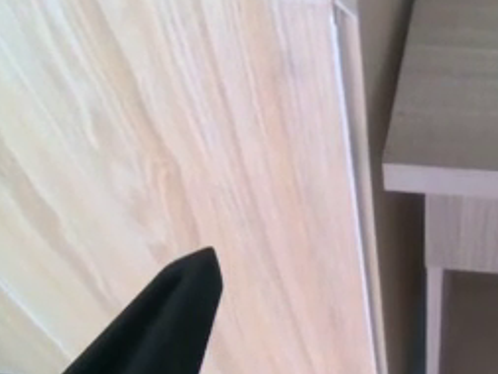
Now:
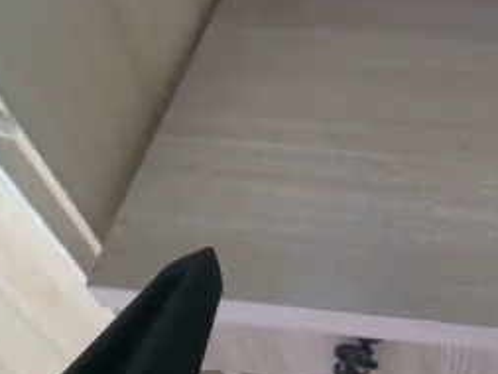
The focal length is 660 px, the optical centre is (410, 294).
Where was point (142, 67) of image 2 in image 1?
out of view
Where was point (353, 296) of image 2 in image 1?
out of view
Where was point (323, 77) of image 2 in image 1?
out of view
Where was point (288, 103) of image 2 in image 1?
out of view
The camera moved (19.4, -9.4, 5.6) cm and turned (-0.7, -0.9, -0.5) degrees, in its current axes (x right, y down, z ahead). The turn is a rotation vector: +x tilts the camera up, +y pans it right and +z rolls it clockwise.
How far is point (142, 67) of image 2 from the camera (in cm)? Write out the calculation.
Same point in image 1: out of view, so can't triangulate
Depth by eye ≈ 47.3 cm
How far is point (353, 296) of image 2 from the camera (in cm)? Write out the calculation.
Same point in image 1: out of view, so can't triangulate
Depth by eye ≈ 40.3 cm
